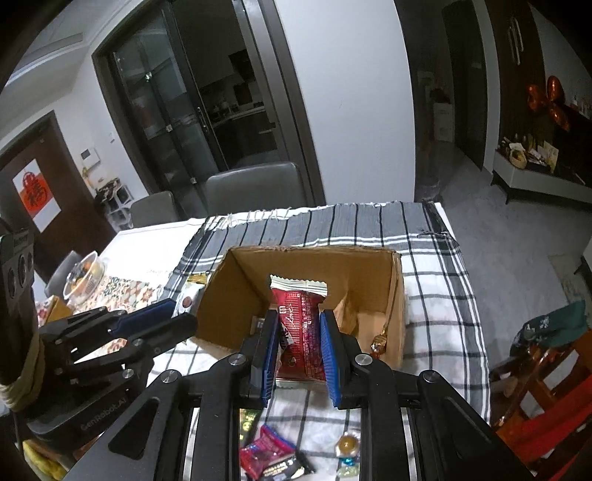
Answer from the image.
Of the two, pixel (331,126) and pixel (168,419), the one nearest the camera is pixel (168,419).
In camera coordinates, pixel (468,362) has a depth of 0.247 metres.
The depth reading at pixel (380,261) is 0.265 metres.
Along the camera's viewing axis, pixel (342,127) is 1.104 metres out.
